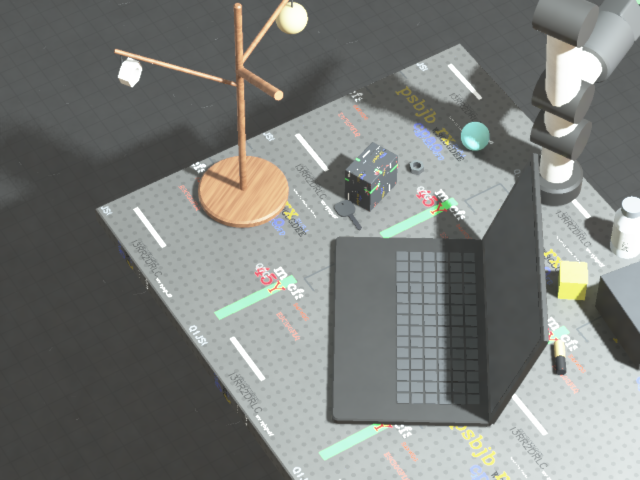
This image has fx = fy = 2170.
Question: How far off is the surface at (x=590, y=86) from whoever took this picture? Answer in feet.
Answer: It's roughly 9.9 ft from the lens.

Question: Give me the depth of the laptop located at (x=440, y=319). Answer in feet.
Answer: Its depth is about 9.9 ft.

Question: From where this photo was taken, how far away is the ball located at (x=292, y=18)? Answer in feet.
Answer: Its depth is about 10.0 ft.

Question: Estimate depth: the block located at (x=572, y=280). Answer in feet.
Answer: Estimated at 9.9 ft.

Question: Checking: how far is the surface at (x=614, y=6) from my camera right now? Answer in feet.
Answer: Somewhere near 10.2 ft.

